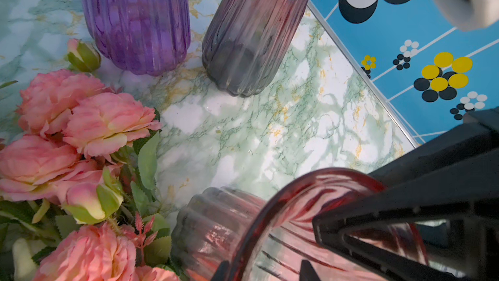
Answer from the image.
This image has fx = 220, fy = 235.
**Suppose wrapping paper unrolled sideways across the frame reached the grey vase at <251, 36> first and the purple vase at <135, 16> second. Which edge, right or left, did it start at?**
right

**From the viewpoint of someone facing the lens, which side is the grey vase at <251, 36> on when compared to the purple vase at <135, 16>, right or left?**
left

